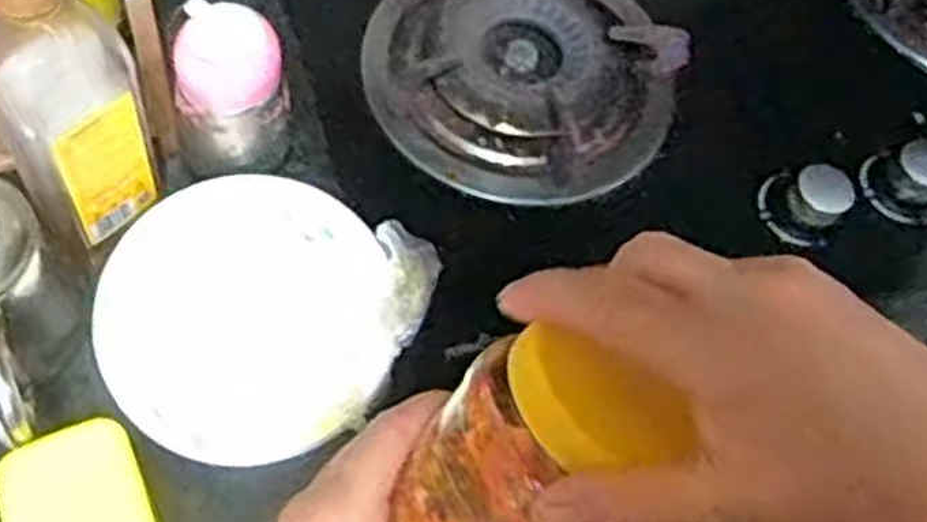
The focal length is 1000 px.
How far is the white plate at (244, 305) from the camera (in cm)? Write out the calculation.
Edge pixels: (90, 321), (393, 323)
Physical size ~ 18.1 cm
Size in pixels = sqrt((393 - 90)**2 + (323 - 321)**2) = 303 px
Depth = focal length * physical size / size in pixels = 1000 * 18.1 / 303 = 59.7 cm
